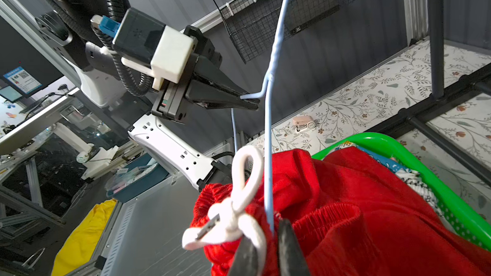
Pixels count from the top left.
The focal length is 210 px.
Sideways distance, fingertips to the green basket at column 465, row 213, in cm?
24.1 centimeters right

How far does the hand need to go straight ahead to be even with the green basket at column 465, row 213, in cm?
around 11.9 centimeters

left or right of the jaws: the white drawstring at column 230, row 220
left

